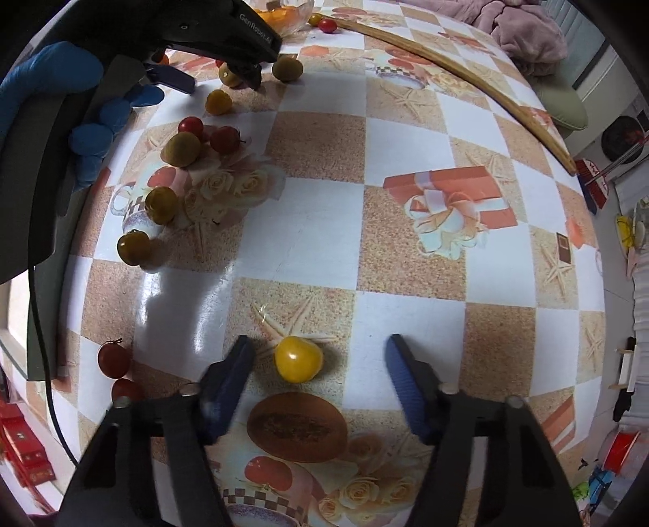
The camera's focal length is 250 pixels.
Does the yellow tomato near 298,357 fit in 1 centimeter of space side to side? no
